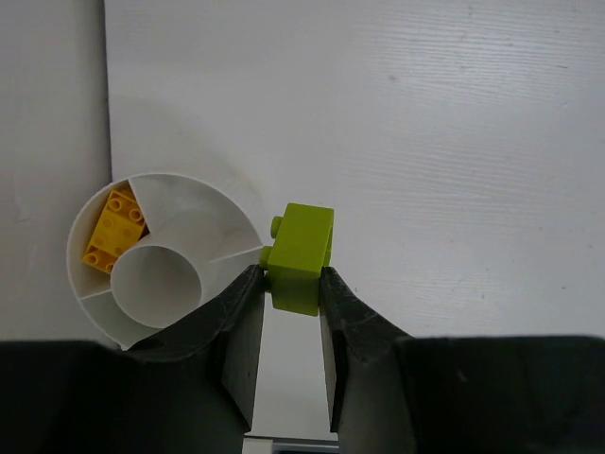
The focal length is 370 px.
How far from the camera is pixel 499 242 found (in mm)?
365

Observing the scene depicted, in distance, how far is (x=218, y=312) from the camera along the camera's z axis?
94mm

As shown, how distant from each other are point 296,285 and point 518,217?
0.31m

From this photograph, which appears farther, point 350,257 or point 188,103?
point 350,257

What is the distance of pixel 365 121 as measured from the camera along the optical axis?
0.33 meters

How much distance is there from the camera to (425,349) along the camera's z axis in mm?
33

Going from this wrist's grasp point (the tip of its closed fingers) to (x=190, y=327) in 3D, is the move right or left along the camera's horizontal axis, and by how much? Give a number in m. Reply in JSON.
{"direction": "left", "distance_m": 0.020}

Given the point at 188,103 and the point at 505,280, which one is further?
the point at 505,280

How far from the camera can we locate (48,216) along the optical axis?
32.4 centimetres

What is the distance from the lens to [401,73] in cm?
31.7

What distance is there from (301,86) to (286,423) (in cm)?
36.8

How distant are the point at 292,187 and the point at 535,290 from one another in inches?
10.77

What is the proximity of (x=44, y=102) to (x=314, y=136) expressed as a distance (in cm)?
22.3

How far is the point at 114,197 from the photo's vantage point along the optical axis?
26.9 cm

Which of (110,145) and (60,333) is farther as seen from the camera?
(60,333)

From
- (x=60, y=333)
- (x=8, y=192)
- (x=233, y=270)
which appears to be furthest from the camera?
(x=60, y=333)

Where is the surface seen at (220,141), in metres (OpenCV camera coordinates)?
(-0.076, -0.082, 0.333)

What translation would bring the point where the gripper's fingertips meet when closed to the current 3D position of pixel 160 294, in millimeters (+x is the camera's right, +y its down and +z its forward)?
(-101, 29, 121)

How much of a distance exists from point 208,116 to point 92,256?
0.15m

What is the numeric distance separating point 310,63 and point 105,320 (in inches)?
10.48

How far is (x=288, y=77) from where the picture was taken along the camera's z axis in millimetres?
317

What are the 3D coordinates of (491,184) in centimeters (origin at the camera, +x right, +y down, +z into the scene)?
(17.5, -4.5, 34.7)

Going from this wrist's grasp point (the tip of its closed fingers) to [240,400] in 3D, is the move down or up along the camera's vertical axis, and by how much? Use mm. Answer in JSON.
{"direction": "down", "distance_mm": 26}

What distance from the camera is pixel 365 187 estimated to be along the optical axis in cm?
34.7

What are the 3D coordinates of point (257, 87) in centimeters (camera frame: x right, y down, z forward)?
(-4.1, -12.5, 32.0)

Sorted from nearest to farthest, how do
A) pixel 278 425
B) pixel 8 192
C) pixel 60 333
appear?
1. pixel 8 192
2. pixel 60 333
3. pixel 278 425

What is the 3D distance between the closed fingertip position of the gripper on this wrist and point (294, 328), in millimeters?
258
